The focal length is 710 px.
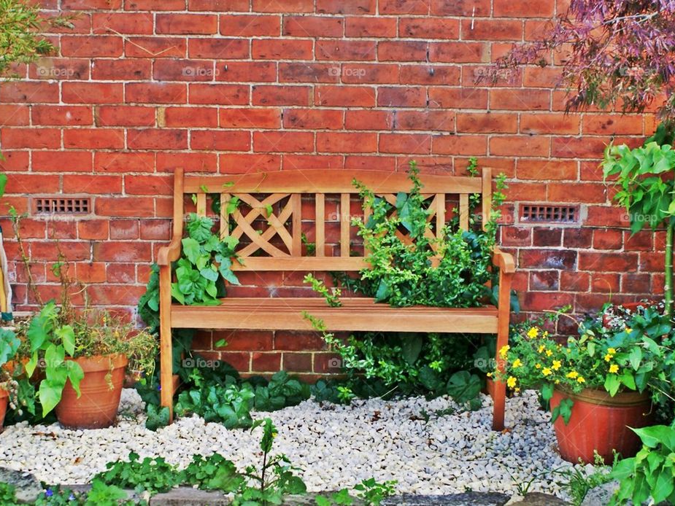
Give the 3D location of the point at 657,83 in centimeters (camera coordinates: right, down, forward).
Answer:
(110, -59, 247)

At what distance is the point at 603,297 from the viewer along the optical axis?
3740mm

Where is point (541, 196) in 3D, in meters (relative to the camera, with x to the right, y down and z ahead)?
(1.06, -0.29, 3.70)

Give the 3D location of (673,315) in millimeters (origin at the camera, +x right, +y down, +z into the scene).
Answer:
(1544, 286, 3284)

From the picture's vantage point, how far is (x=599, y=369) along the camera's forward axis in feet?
8.85

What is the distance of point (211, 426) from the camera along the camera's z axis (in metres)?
3.25

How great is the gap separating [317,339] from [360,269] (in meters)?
0.47

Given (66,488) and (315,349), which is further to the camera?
(315,349)

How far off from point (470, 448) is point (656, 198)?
128 cm

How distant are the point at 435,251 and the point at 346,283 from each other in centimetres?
49

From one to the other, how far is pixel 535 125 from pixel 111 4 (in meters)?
2.26

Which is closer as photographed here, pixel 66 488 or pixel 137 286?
pixel 66 488

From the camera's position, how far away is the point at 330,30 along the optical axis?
3627 mm

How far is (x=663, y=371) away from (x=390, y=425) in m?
1.23

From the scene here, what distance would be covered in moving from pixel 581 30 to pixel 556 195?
127 cm

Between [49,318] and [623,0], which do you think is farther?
[49,318]

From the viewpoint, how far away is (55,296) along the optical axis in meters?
3.76

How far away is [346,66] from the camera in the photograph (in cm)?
365

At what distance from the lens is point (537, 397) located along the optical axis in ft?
11.8

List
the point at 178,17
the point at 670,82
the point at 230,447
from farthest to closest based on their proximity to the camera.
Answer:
the point at 178,17, the point at 230,447, the point at 670,82

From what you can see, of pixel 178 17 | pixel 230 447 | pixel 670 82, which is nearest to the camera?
pixel 670 82

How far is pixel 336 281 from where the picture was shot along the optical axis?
12.2 feet

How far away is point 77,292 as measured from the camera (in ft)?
12.2
